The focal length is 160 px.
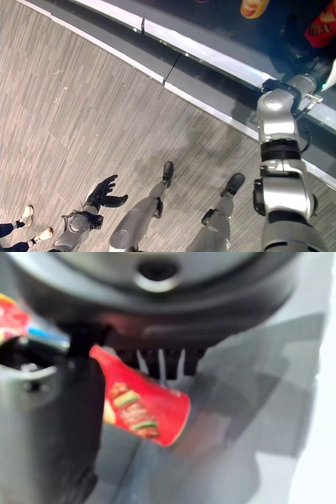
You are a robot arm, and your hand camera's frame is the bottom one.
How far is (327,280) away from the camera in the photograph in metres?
0.08

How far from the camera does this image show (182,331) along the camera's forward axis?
63 mm

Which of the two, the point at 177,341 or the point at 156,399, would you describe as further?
the point at 156,399

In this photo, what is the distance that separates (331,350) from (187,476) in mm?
116

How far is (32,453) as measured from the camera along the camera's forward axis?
55mm

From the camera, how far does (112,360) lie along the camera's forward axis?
0.12 metres

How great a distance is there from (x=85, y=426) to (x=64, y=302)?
0.05 metres

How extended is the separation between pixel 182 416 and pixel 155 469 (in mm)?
88

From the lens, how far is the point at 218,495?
0.298 ft

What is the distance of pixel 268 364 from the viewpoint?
94 millimetres

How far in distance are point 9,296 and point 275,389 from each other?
1.285 feet

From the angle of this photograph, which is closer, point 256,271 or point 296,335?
point 256,271

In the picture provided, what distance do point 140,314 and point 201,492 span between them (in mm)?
111

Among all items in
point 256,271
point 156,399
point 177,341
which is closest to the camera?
point 256,271

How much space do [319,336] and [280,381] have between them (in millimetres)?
26

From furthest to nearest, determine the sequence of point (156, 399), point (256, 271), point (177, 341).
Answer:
1. point (156, 399)
2. point (177, 341)
3. point (256, 271)

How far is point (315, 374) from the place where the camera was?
0.07 m

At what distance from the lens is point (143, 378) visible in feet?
0.43

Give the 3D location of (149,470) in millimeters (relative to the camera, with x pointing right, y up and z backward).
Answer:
(-22, -106, -192)

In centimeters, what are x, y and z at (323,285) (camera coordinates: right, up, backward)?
(8.3, 5.2, -8.2)

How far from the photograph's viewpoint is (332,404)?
6.3 centimetres

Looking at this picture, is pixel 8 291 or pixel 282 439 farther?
pixel 8 291

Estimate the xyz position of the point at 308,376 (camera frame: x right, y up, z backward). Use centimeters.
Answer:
(6.6, 0.3, -7.4)
